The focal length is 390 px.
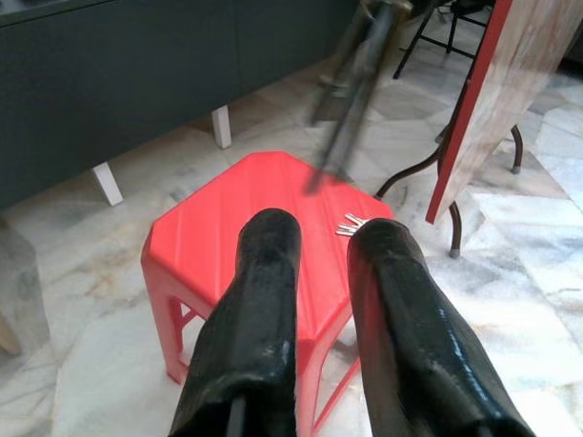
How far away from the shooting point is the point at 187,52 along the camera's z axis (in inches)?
36.23

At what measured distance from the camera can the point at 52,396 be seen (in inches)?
30.80

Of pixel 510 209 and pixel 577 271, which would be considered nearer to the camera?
pixel 577 271

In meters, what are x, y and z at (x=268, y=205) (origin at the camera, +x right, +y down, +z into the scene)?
(-0.032, -0.018, 0.536)

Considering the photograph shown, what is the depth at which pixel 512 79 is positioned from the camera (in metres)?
0.731

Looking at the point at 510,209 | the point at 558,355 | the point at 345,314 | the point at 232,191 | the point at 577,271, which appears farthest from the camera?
the point at 510,209

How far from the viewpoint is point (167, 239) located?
0.494m

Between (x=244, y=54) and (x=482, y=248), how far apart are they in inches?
33.12

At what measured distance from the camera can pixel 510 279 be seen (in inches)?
39.14

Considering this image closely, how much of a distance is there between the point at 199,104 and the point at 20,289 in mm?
639

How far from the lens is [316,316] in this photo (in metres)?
0.419

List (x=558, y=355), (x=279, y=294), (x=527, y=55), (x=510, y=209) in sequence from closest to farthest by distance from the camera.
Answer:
(x=279, y=294) → (x=527, y=55) → (x=558, y=355) → (x=510, y=209)

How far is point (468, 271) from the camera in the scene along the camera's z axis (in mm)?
1007

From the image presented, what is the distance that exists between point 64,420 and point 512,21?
1.036 metres

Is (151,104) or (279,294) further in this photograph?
(151,104)

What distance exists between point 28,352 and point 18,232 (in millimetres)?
377

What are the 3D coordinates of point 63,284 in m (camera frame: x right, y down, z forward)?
(-0.563, 0.162, 0.952)

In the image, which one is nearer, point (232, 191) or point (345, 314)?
point (345, 314)

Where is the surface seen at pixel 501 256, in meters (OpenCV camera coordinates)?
(0.572, 0.104, 1.045)

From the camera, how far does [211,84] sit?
3.354 feet

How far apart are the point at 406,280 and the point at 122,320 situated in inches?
37.26

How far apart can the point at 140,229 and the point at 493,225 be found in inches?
39.80

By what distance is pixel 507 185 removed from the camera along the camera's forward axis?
1241 millimetres
